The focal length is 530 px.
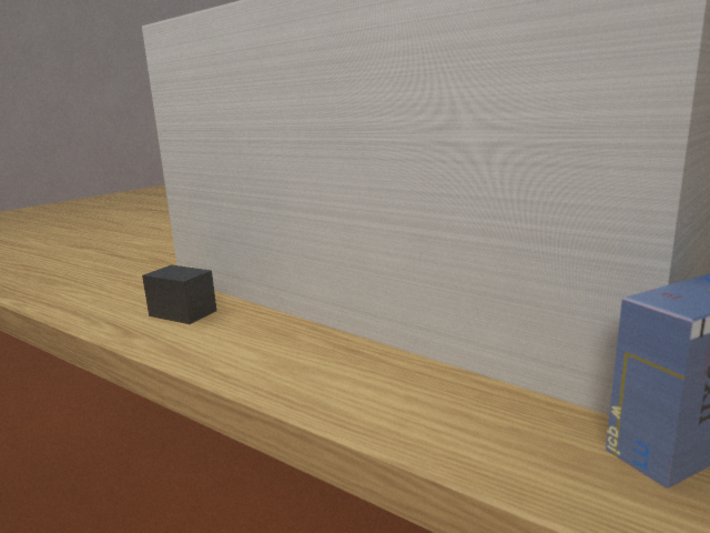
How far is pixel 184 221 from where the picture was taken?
46.7 centimetres

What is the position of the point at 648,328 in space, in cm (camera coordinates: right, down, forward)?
(11.2, 2.4, 20.2)

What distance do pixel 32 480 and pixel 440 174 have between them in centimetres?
160.6

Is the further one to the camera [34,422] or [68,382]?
[68,382]

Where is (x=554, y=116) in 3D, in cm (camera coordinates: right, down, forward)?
(9.0, -6.8, 23.9)

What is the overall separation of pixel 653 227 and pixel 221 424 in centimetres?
24.3

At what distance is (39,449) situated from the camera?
157.3cm

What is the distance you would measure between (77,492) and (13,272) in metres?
1.087

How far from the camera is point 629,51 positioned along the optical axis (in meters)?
0.214

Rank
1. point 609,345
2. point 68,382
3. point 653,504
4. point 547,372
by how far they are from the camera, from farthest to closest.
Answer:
point 68,382 → point 547,372 → point 609,345 → point 653,504

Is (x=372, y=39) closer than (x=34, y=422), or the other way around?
(x=372, y=39)

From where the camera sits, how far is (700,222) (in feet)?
0.881

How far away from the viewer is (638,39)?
21.1 cm

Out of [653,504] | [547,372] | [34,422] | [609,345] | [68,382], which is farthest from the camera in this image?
[68,382]

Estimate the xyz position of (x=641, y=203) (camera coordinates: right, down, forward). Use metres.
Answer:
(0.122, -0.027, 0.225)

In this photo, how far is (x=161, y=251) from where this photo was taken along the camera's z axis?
60.5 cm

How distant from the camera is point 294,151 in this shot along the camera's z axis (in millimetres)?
355

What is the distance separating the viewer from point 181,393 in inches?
12.57

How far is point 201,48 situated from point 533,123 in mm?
263

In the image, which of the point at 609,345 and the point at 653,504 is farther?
the point at 609,345

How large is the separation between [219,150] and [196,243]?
0.310 ft

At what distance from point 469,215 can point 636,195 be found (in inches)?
3.17

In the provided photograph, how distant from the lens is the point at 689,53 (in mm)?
201
